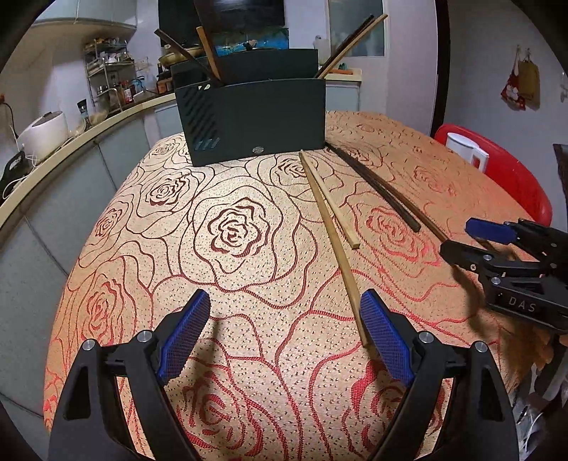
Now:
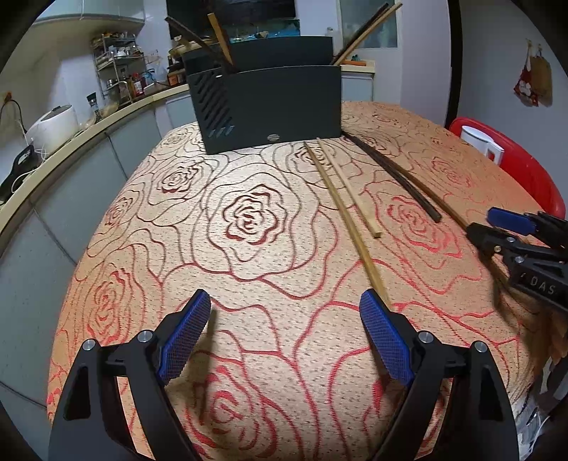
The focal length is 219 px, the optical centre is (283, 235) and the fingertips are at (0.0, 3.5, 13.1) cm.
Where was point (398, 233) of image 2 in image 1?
[376, 244]
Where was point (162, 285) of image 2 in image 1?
[152, 296]
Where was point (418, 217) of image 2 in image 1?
[397, 227]
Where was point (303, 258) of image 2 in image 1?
[284, 269]
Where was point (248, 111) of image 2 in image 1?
[233, 124]
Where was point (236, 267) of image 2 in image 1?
[222, 279]
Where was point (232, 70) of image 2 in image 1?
[219, 83]
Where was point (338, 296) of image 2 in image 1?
[317, 305]
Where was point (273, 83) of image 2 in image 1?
[259, 97]
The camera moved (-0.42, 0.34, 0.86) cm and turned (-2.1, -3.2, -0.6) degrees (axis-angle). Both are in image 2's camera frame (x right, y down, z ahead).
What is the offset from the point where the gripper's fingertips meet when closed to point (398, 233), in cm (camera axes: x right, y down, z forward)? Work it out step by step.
Match in image 1: (376, 244)
Lens distortion: too large to triangulate
Depth by eye ~ 15.5 cm
Right of the camera ~ 9.0 cm
Down from the camera ~ -0.2 cm
From the fingertips = (right, down, depth) - fingertips = (9.0, -0.2, 15.5) - (0.0, 3.5, 13.1) = (9.0, -3.7, 2.4) cm
Between the fingers? no
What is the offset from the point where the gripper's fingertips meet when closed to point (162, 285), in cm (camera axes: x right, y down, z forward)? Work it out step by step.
Match in image 1: (152, 296)
Lens distortion: too large to triangulate
Depth by eye ~ 13.9 cm
Right of the camera ~ -8.8 cm
Down from the camera ~ 3.7 cm
From the fingertips = (right, down, depth) - fingertips = (-8.8, 3.7, 13.9) - (0.0, 3.5, 13.1) = (-8.8, 0.2, 0.8) cm
Between the fingers? no
